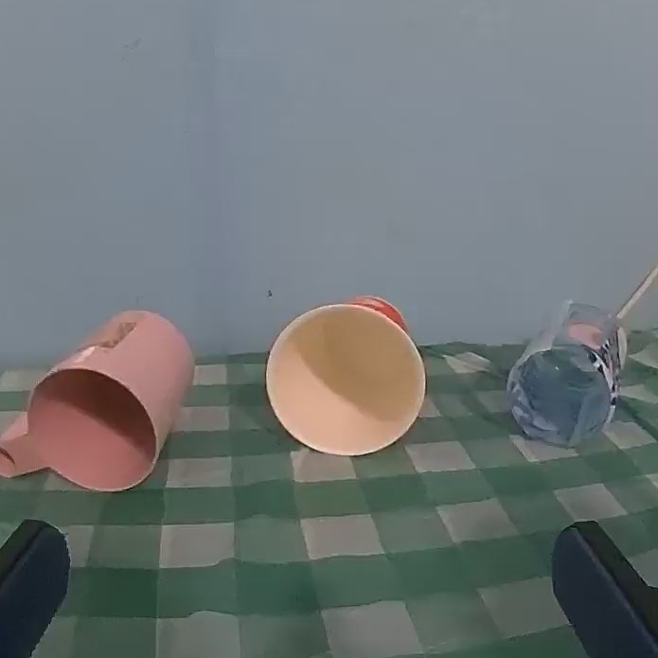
One statement says the pink cup @ (97,422) is right of the image centre; another says it is left. Which should be accepted, the first or the second?
the second

Which side of the pink cup @ (97,422) would I tap, right or left as seen in the image, to move it farther from the orange paper cup @ (345,366)?
right

